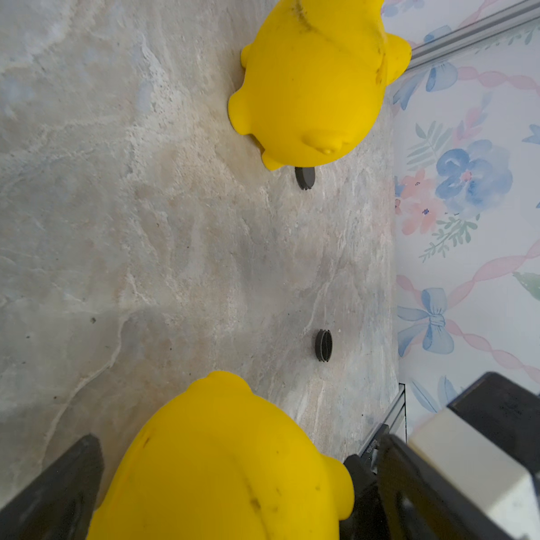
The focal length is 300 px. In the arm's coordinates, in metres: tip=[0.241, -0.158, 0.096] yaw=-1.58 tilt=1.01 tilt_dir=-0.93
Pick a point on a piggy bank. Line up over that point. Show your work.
Piggy bank: at (324, 60)
Where the gripper would land: (105, 394)
Error right in the picture ≈ 0.089 m
Error up in the picture ≈ 0.176 m
Picture right, in the arm's axes = (cos(yaw), sin(yaw)) = (cos(-1.58), sin(-1.58)) = (-0.009, -1.000)
Picture up, in the arm's axes = (-sin(yaw), cos(yaw)) = (1.000, -0.009)
Move = error right · picture right + error up · picture up = 0.089 · (-0.009, -1.000) + 0.176 · (1.000, -0.009) = (0.175, -0.091) m
Goal = tip + move = (0.241, -0.158) + (0.175, -0.091) = (0.416, -0.249) m
Length of the move = √(0.175² + (-0.091)²) = 0.197 m
Already lined up (within 0.02 m)? 0.197 ≥ 0.02, so no
